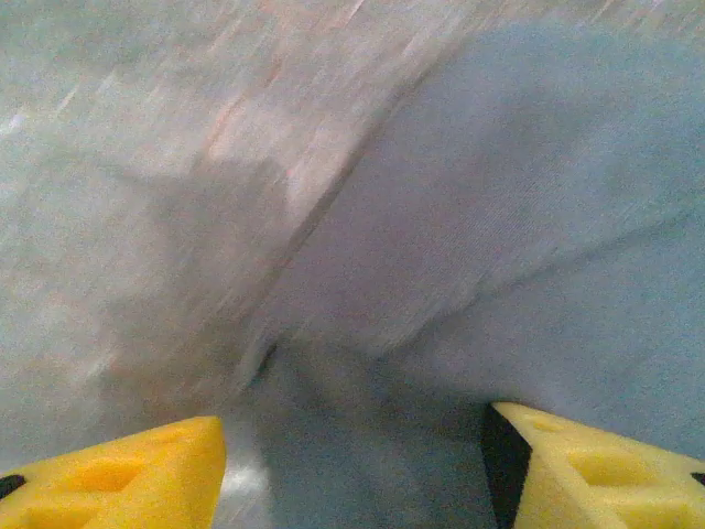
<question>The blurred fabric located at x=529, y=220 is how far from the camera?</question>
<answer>107 mm.</answer>
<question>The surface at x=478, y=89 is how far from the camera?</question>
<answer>112 mm.</answer>
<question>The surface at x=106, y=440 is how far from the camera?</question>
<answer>99 mm.</answer>
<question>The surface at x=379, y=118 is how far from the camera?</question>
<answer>107 mm.</answer>
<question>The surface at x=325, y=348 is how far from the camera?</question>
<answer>105 mm.</answer>
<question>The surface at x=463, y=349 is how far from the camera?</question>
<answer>104 mm.</answer>
